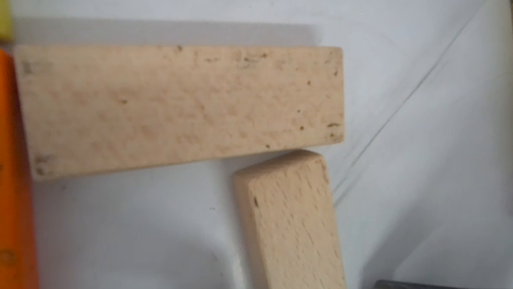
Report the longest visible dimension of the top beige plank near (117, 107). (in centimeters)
approximately 8.7 cm

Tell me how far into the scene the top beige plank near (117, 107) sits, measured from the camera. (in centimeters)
approximately 7.3 cm

